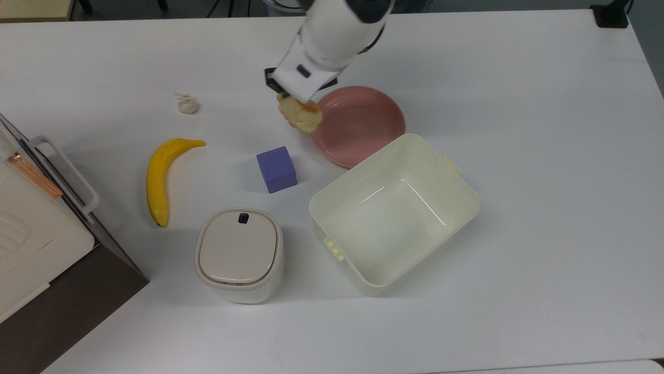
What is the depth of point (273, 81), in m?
0.770
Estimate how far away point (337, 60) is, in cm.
62.9
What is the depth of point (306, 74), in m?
0.654
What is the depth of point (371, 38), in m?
0.574
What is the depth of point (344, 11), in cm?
53.6
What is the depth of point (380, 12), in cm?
54.6
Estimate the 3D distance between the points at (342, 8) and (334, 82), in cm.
27.1
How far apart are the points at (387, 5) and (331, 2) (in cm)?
6.7
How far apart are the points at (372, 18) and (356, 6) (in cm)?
2.4
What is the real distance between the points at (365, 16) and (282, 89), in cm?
31.1
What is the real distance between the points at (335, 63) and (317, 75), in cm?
3.4
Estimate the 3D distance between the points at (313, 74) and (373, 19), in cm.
13.8
